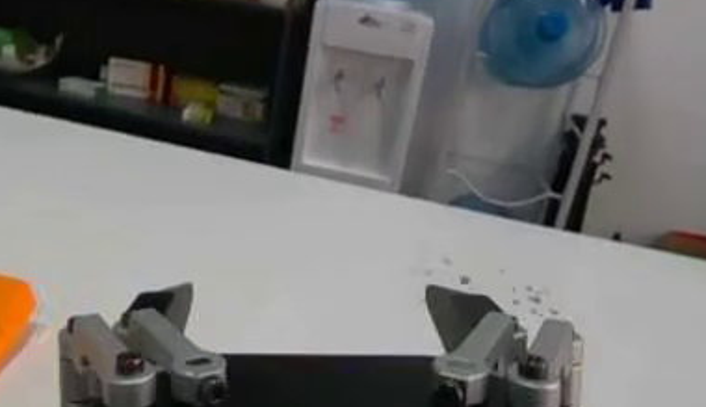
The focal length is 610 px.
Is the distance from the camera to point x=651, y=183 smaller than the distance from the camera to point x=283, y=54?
No.
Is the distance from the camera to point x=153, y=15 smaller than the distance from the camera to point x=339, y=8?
No.
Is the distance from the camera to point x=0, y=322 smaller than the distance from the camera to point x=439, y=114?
Yes.
